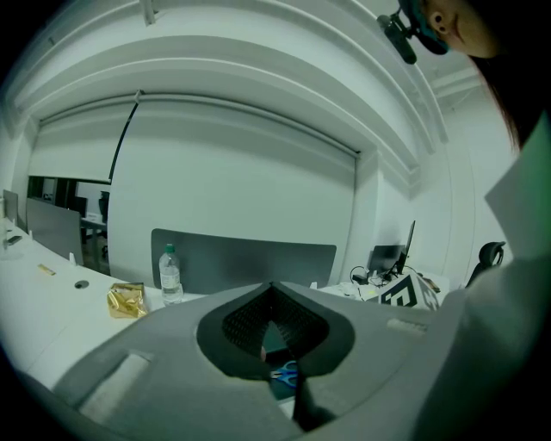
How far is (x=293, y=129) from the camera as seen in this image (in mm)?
810

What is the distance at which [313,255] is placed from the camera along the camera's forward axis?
588 mm

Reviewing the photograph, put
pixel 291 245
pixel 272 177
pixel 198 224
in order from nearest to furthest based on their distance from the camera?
pixel 291 245, pixel 198 224, pixel 272 177

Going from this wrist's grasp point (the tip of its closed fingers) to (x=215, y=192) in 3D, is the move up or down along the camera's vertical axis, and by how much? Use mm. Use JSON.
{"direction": "up", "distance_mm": 201}

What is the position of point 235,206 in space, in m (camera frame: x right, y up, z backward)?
(-0.217, 0.073, -0.718)

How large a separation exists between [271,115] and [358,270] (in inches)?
50.69

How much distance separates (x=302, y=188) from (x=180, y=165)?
0.760 m

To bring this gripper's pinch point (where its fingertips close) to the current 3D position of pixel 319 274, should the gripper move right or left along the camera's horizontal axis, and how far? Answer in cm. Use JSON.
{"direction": "right", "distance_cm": 22.9}

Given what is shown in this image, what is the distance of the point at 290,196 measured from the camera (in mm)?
827

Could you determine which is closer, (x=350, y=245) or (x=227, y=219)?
(x=227, y=219)

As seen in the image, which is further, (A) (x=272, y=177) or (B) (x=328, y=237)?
(B) (x=328, y=237)

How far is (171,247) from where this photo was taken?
1.124ft

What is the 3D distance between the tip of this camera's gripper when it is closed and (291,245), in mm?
443

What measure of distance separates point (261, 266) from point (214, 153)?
65.3 centimetres

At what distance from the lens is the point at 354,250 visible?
95.6 centimetres

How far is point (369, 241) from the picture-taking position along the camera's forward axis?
0.856m

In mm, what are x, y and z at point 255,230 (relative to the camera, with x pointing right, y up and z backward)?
(-109, -67, -763)

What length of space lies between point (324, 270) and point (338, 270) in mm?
522

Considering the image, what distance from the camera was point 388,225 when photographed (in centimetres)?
101.9

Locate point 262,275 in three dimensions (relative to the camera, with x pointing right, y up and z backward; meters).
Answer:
(-0.048, -0.234, -0.513)

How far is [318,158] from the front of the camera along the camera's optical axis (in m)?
0.885

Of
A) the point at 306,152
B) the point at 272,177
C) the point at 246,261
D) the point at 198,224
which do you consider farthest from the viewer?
the point at 306,152

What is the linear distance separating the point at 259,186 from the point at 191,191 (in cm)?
38.7

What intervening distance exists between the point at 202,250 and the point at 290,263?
36.1cm

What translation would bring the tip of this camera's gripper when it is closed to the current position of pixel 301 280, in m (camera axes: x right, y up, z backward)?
(0.127, -0.241, -0.471)

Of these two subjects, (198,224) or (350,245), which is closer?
(198,224)

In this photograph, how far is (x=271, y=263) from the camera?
0.522 metres
